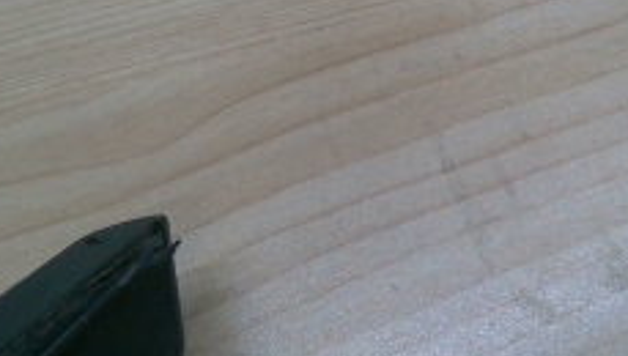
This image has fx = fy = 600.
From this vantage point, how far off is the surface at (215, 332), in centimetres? I'd say 10.3 cm.
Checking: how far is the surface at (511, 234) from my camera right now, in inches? I'd estimate 4.0 in.
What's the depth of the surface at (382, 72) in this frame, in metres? That's 0.123 m.
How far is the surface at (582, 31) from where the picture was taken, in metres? That's 0.120 m.
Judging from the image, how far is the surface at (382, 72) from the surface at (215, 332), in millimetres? About 60 mm, straight-line.
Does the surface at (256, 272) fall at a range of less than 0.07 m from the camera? no
